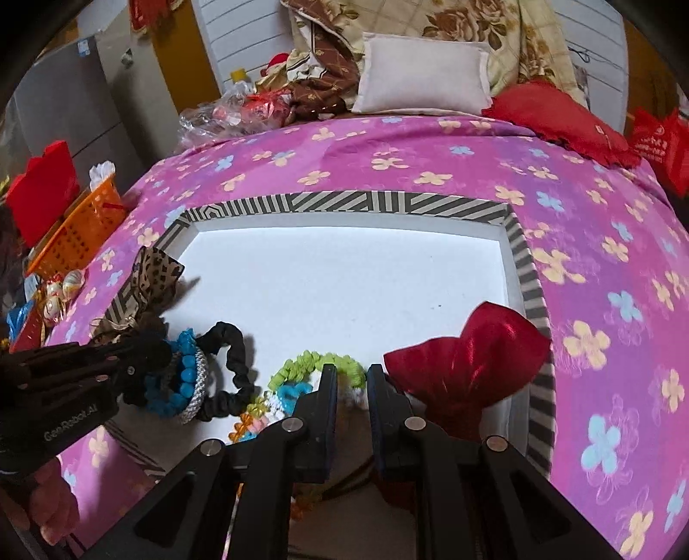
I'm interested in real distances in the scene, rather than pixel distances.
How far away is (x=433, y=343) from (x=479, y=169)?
0.866 feet

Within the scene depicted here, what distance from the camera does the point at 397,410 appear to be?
0.278 feet

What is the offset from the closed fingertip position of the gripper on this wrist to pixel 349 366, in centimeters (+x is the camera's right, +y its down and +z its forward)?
(0.0, -0.5, 0.5)

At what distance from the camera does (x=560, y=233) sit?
0.187 m

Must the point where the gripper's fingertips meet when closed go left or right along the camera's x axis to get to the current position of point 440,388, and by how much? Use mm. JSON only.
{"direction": "right", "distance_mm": 43}

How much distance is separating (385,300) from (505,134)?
1.467 ft

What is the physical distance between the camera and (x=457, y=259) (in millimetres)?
183

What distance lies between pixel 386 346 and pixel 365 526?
10.2cm

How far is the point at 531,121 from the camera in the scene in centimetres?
36.7

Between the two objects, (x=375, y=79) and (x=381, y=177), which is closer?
(x=381, y=177)

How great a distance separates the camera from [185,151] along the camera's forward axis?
0.650m

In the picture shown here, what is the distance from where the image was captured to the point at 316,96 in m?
0.608

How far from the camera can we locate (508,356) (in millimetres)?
102

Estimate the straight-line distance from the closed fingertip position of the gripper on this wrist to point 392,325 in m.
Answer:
0.048

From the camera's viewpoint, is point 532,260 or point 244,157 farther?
point 244,157

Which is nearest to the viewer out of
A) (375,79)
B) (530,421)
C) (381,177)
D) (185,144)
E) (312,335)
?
(530,421)

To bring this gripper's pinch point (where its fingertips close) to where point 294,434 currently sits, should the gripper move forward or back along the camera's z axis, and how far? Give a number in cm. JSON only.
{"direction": "back", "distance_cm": 5.8}

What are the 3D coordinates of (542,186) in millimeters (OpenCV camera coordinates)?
(242, -148, 238)

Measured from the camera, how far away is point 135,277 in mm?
173

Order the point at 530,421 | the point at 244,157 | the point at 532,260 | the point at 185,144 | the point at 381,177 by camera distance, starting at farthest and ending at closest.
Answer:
the point at 185,144 → the point at 244,157 → the point at 381,177 → the point at 532,260 → the point at 530,421

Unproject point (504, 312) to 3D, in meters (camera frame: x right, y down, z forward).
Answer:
(0.077, 0.003, 0.114)

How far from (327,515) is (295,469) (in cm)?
7.0

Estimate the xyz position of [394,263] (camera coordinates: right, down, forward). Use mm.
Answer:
(34, -31, 190)

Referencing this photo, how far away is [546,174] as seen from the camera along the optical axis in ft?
0.843

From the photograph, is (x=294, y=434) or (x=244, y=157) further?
(x=244, y=157)

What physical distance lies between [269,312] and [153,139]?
5.788ft
